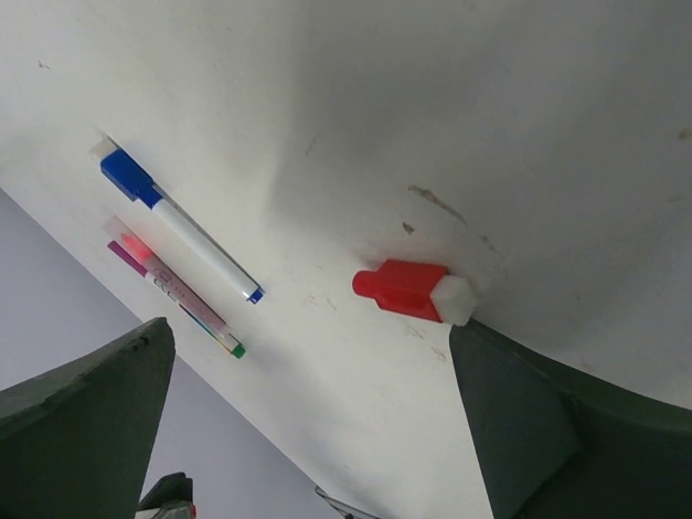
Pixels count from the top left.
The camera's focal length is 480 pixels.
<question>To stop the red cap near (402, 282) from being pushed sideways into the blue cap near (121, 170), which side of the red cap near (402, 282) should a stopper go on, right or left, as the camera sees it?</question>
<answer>Left.</answer>
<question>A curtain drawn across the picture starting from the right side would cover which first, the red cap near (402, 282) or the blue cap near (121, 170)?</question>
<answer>The red cap.</answer>
